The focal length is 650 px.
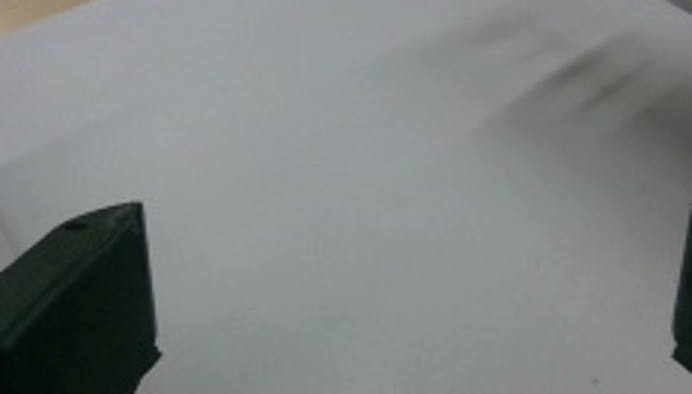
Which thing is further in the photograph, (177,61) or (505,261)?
(177,61)

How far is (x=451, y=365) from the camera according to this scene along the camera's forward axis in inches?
8.29

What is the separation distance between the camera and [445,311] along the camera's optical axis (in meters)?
0.225

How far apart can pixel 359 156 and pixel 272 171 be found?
0.126ft

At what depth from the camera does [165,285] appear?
24.1 centimetres

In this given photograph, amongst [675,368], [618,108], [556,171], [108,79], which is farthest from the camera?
[108,79]

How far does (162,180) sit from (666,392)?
0.685 feet

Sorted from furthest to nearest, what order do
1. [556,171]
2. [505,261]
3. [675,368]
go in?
[556,171] → [505,261] → [675,368]

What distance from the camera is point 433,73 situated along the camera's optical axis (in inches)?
12.93

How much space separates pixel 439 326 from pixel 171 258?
10.5 cm

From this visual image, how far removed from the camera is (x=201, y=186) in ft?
0.914

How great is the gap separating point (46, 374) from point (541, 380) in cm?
16.9

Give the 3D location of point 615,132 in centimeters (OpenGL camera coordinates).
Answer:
(12.1, 2.9, -28.6)

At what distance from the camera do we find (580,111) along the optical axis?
29.9cm

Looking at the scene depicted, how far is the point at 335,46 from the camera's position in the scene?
35.1 cm

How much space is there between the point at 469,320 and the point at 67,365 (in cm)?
16.7

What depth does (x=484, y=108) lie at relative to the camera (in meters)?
0.305

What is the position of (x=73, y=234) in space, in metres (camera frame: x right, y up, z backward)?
(-0.036, -0.005, -0.086)

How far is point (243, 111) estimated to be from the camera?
0.314m

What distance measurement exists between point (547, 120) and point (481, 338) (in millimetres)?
124

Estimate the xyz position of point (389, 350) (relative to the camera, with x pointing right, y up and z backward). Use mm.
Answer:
(14, -51, -216)

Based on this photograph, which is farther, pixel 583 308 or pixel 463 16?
pixel 463 16

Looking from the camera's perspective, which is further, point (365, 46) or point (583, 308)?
point (365, 46)
